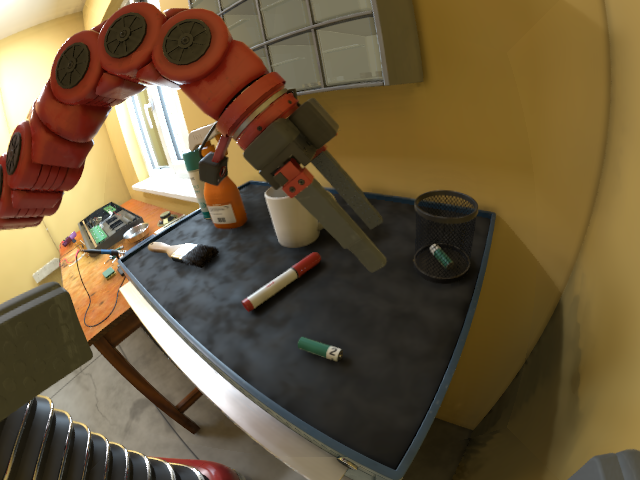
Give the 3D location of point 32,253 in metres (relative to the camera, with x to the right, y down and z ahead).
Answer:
(-2.189, 0.103, 1.286)

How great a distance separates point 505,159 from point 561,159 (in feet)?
0.34

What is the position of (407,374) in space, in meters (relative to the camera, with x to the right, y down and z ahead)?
(0.086, 0.132, 0.240)

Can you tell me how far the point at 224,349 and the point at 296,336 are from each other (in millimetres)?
91

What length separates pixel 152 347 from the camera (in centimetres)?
151.9

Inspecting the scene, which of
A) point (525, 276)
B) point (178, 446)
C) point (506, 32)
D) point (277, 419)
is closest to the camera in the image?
point (277, 419)

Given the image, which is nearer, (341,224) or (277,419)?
(341,224)

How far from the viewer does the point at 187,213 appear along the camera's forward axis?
4.227 ft

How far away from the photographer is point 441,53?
13.96 inches

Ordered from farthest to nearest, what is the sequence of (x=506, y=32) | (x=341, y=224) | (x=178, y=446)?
(x=178, y=446) → (x=506, y=32) → (x=341, y=224)

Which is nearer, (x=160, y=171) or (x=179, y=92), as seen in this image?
(x=179, y=92)

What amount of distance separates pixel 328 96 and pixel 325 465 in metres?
0.61

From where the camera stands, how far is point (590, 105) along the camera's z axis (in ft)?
0.79

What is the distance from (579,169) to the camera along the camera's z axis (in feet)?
0.99

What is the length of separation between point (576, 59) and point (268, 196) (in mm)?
551

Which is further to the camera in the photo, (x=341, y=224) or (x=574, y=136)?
(x=574, y=136)

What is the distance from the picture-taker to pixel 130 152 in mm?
1491

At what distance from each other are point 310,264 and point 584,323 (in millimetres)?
443

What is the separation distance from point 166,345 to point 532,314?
727mm

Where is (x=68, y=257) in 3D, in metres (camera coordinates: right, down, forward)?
(-1.500, 0.104, 1.167)

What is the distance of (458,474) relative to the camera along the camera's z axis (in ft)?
2.10

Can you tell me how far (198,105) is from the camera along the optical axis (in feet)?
0.59

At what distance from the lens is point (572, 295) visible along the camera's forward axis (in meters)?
0.35
